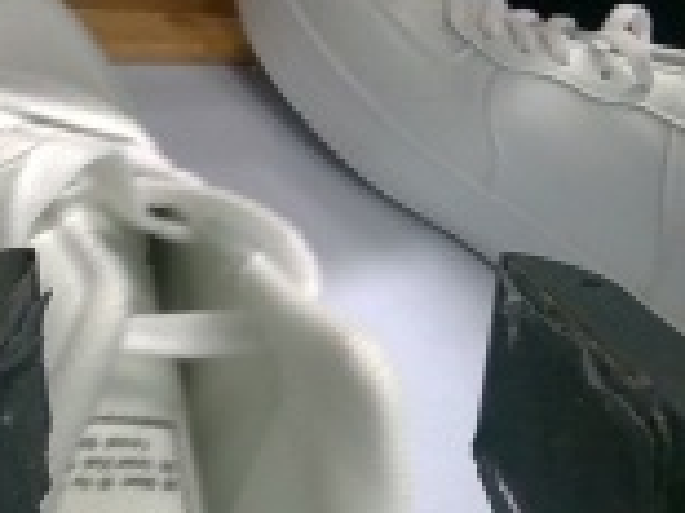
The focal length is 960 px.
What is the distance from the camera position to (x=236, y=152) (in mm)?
376

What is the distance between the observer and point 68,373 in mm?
109

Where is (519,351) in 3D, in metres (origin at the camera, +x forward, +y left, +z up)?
(0.110, -0.019, -0.011)

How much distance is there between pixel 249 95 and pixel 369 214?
72 millimetres

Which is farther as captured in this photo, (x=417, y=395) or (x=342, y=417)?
(x=417, y=395)

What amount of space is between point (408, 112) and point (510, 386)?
0.963ft

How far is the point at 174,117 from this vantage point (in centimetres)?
36.5

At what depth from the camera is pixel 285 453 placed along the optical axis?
0.526 feet

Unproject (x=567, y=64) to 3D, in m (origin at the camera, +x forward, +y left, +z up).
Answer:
(0.395, -0.085, 0.073)

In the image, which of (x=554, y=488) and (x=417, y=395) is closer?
(x=554, y=488)

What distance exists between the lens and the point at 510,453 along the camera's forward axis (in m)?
0.114

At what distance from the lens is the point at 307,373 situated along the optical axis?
150mm

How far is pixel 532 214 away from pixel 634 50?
7.2cm

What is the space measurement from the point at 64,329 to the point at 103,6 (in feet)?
0.969

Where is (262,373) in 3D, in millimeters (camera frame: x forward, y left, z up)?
(167, 14, -21)

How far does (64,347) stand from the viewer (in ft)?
0.362

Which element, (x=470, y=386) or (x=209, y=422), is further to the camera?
(x=470, y=386)

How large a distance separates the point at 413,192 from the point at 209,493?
0.812ft

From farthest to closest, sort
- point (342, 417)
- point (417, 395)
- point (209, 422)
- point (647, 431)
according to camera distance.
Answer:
point (417, 395)
point (209, 422)
point (342, 417)
point (647, 431)

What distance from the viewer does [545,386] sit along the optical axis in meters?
0.103

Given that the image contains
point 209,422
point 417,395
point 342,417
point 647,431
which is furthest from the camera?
point 417,395

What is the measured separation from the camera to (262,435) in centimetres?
17.0
